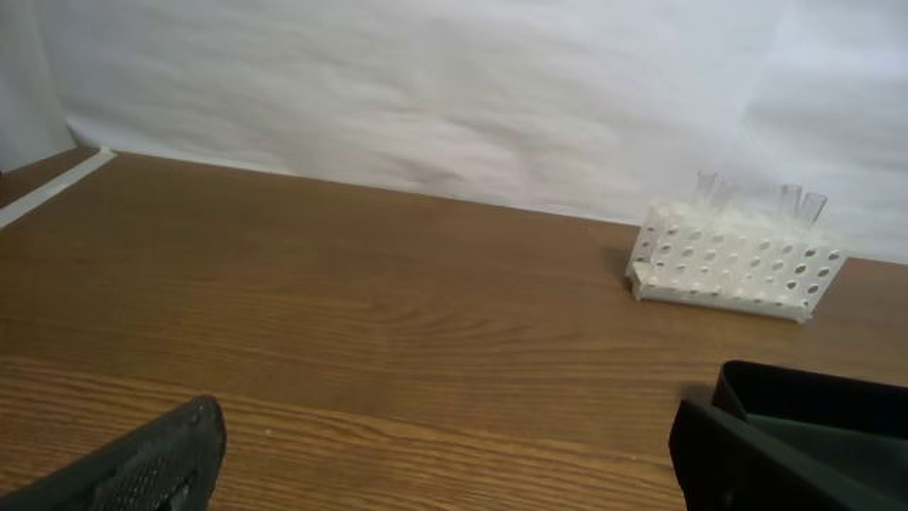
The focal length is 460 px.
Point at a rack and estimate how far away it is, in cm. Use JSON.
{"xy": [732, 261], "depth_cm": 44.0}
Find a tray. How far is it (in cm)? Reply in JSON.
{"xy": [837, 409], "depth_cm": 33.4}
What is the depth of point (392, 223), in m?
0.553
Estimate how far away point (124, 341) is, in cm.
33.7
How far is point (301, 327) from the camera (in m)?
0.374
